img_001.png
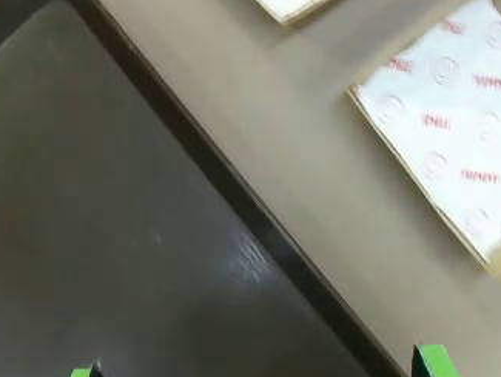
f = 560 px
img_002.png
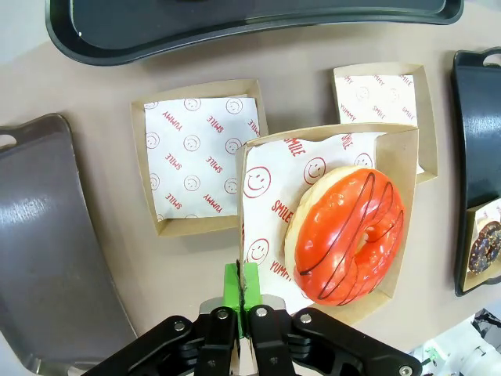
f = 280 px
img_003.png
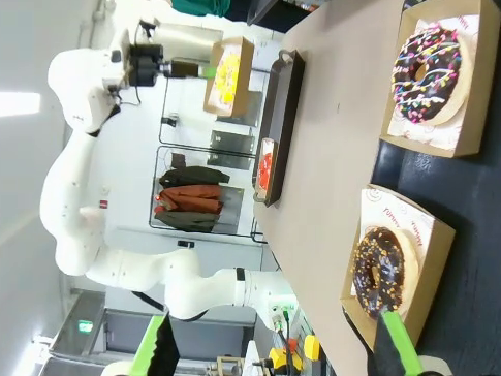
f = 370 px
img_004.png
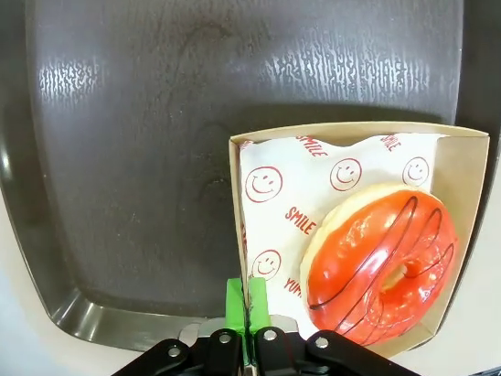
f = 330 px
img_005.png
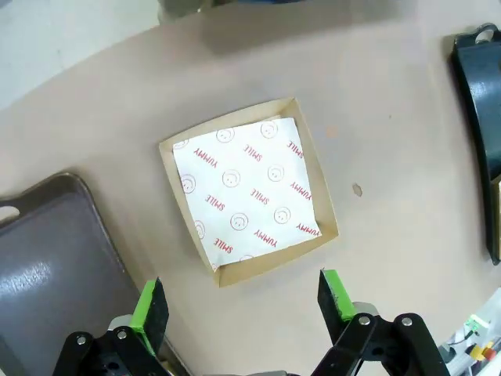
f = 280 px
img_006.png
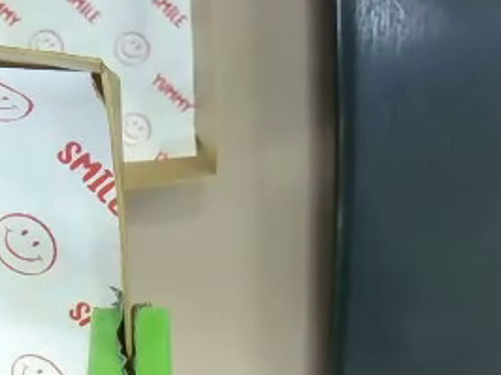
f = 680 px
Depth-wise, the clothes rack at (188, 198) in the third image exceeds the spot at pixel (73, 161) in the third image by 331.4 cm.
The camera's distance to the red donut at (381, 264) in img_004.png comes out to 14.4 cm.
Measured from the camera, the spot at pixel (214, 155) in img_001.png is 31.5 cm away.
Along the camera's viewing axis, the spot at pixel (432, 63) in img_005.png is 30.5 cm out.
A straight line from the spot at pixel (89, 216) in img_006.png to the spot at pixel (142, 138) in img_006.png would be 22.6 cm long.
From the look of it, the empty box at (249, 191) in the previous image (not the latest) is 27.7 cm from the camera.
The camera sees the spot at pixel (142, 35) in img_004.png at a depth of 15.2 cm.
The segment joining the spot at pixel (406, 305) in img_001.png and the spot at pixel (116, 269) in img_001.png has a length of 18.1 cm.
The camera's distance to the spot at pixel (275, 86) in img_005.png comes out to 27.1 cm.
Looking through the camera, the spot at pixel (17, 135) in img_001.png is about 35.4 cm away.
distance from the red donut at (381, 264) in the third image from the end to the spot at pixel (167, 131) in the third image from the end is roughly 12.7 cm
